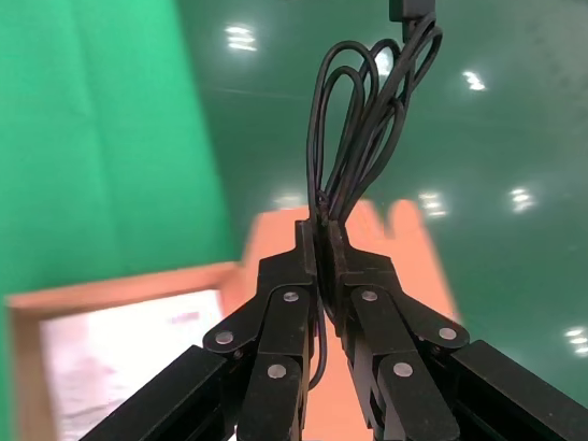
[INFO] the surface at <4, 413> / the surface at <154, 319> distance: 13 cm.
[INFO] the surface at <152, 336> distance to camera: 40 cm.
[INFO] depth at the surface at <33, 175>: 41 cm.
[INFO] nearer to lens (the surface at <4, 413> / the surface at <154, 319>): The surface at <4, 413>.
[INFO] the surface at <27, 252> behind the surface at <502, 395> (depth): 30 cm.
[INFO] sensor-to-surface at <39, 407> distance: 33 cm.
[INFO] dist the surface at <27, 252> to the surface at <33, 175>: 7 cm.
